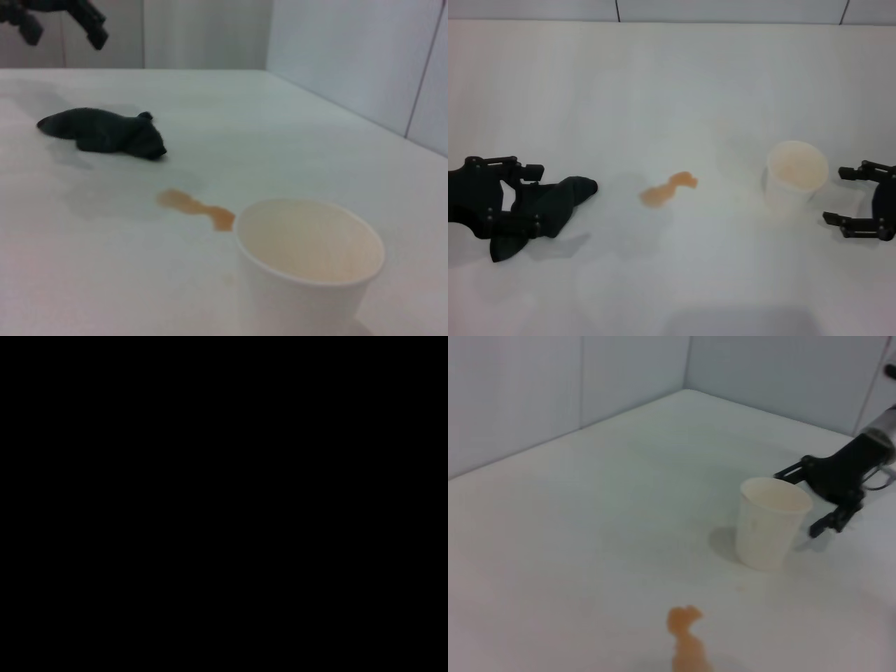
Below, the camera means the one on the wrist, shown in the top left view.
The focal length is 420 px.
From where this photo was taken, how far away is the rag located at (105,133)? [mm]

434mm

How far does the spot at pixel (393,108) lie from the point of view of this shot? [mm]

614mm

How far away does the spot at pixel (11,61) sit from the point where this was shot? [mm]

1680mm

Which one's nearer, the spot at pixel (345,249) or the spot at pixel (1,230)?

The spot at pixel (345,249)

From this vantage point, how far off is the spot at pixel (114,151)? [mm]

442mm

